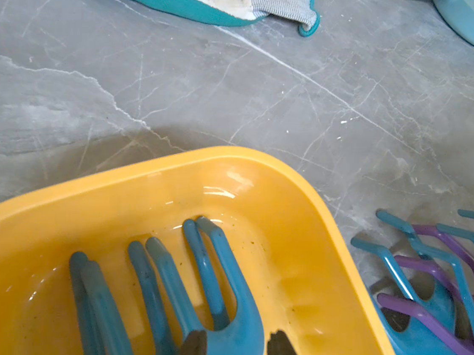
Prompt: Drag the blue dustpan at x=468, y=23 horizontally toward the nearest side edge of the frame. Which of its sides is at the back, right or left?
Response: left

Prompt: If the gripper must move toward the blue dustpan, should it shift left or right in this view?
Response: right

